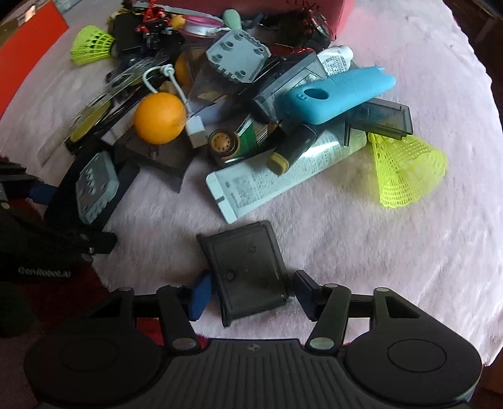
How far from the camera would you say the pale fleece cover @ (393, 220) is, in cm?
15.9 cm or so.
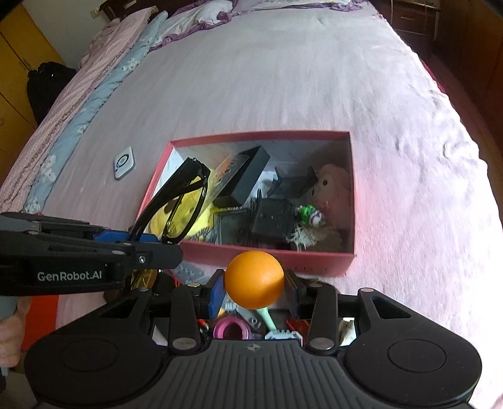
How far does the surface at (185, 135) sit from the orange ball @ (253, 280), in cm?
Just about 46.3 cm.
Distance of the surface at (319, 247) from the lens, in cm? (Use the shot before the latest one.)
Its depth is about 15.9 cm.
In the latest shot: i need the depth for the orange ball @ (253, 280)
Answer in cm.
Depth: 12.3 cm.
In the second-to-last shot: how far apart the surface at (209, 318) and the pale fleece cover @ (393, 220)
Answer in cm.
approx 15.6 cm
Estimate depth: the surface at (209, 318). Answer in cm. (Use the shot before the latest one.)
Its depth is about 15.1 cm.
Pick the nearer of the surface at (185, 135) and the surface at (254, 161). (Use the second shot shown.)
The surface at (254, 161).
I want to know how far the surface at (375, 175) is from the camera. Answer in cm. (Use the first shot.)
About 16.9 cm.
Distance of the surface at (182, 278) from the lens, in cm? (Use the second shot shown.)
I'd estimate 30.4 cm.
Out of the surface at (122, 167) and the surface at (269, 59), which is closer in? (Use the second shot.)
The surface at (122, 167) is nearer the lens.
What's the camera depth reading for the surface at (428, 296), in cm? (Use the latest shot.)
The camera is 23.6 cm from the surface at (428, 296).
